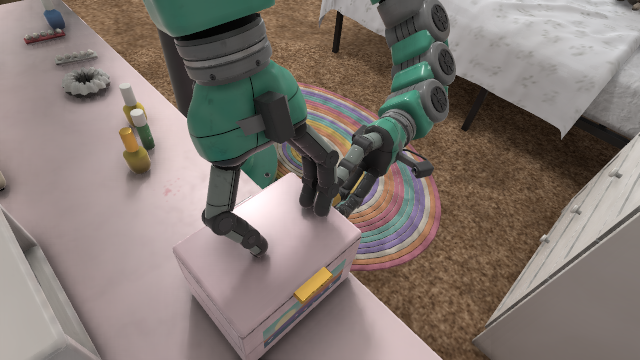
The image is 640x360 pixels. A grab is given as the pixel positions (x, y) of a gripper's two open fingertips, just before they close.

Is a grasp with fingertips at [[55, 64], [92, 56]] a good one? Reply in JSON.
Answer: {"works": false, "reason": "finger_hits_object"}

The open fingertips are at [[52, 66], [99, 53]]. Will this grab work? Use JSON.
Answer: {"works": true}

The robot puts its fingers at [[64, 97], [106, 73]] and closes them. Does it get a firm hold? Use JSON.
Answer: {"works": true}

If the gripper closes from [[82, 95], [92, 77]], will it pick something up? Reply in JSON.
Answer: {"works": false, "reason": "too_narrow"}

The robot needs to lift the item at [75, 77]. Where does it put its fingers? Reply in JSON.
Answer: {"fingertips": [[59, 93], [115, 79]]}

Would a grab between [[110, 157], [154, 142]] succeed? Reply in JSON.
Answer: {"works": true}

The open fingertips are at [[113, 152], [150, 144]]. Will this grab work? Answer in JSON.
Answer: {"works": true}

